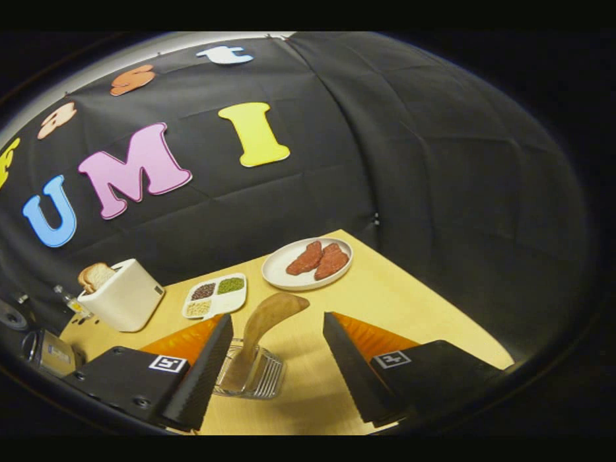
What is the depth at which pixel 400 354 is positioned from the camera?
74mm

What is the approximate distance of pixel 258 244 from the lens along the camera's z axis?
695mm

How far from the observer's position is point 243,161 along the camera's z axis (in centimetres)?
59.8

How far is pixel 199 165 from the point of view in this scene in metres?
0.548

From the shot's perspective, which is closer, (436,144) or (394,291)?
(394,291)

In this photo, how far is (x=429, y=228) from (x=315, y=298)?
1.839 feet

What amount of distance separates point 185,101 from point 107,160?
0.336 m

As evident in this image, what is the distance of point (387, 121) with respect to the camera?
0.629m

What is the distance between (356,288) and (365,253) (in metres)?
0.114

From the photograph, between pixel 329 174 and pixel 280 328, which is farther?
pixel 329 174

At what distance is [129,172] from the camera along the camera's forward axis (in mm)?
457

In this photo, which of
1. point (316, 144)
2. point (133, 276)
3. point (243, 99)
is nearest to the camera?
point (133, 276)

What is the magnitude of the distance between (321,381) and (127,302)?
47.3 centimetres

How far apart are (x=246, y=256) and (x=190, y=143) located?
0.468m

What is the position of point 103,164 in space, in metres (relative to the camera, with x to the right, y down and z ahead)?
(-0.646, -0.266, 0.401)

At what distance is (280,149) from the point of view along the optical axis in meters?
0.629

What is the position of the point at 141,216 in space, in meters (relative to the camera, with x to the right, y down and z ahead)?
(-0.530, -0.059, 0.518)

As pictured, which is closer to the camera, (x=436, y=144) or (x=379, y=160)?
(x=436, y=144)

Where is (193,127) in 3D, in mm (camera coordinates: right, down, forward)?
(-333, -372, 500)

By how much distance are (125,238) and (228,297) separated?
48.2 centimetres

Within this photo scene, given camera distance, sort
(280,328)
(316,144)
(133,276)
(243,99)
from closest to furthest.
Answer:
(280,328) → (133,276) → (243,99) → (316,144)

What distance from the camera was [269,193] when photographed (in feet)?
2.158

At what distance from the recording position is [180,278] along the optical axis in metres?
0.626
